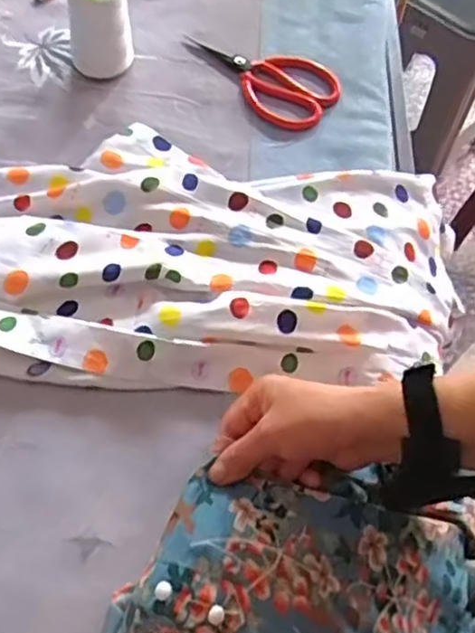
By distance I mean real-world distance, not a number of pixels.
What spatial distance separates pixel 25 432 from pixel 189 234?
21.6cm

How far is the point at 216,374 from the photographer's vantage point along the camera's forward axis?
0.551m

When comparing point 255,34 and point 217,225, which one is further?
point 255,34

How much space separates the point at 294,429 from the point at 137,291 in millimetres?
192

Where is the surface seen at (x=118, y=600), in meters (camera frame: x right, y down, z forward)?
(-0.081, 0.188, 0.463)

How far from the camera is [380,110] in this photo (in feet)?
2.365

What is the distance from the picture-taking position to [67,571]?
0.482 meters

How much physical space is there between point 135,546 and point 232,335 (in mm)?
174

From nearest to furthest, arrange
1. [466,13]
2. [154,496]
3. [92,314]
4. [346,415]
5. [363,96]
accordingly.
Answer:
1. [346,415]
2. [154,496]
3. [92,314]
4. [363,96]
5. [466,13]

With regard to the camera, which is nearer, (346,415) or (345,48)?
(346,415)

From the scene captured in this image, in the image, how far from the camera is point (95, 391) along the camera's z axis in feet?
1.755

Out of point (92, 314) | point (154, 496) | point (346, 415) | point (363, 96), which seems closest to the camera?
point (346, 415)

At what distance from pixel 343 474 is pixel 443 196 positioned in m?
1.657

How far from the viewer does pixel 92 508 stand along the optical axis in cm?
50.0

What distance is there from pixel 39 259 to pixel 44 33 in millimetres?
333

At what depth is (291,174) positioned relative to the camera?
0.662m

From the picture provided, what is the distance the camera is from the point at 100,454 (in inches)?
20.26

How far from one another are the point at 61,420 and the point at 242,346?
6.10 inches

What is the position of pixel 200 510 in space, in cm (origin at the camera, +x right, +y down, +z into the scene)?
(-2.7, 13.6, 48.8)

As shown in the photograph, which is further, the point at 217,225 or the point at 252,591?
the point at 217,225

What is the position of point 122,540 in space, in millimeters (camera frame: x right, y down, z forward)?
(-84, 160, 495)

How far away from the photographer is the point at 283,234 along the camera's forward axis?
59.9 centimetres

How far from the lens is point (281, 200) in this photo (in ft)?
2.051
